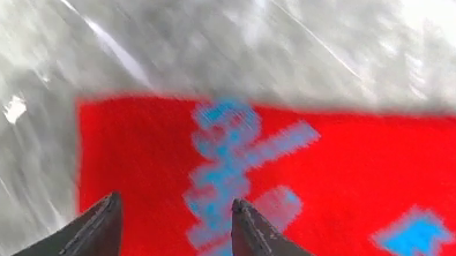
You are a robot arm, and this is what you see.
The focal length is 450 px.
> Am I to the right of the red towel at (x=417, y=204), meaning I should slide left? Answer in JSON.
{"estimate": false}
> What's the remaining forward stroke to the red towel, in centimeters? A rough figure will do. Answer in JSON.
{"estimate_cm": 4}
